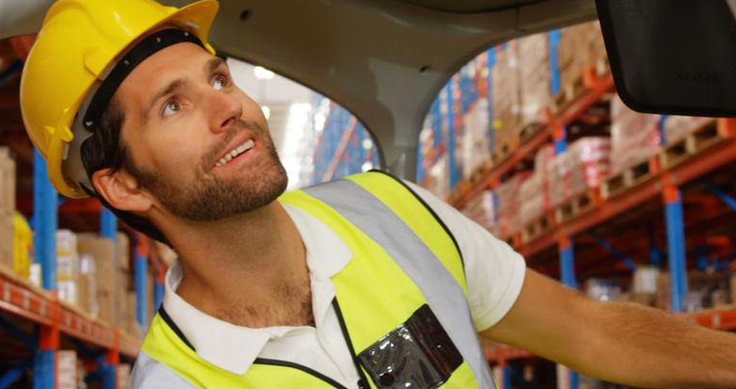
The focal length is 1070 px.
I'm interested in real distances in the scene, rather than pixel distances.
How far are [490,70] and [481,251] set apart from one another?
839 cm

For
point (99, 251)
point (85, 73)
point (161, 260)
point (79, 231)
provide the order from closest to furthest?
point (85, 73) → point (99, 251) → point (79, 231) → point (161, 260)

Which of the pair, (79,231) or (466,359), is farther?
(79,231)

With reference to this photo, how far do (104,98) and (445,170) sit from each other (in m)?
10.7

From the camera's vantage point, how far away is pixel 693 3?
129 cm

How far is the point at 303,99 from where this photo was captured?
27.1 meters

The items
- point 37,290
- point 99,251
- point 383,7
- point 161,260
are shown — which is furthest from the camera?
point 161,260

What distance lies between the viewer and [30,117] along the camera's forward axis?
189 cm

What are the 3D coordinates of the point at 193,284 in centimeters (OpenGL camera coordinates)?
(-33, -17, -206)

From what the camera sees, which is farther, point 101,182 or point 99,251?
point 99,251

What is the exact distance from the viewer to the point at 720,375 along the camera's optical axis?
1.88 m

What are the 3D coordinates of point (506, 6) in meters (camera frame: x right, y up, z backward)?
(0.32, 0.44, -2.50)

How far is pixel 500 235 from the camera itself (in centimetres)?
1022

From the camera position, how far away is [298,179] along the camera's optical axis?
34.2 m

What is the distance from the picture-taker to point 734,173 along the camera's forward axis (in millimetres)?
6829

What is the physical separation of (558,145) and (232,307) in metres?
6.63

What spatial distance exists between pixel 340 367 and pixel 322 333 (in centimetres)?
7

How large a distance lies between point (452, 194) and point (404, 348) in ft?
33.4

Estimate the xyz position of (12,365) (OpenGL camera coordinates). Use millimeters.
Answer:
(-1964, -946, -6021)

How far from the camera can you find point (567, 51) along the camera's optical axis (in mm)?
7854

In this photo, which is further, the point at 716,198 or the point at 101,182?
the point at 716,198

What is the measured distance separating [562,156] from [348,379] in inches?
256

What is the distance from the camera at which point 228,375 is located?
6.04ft
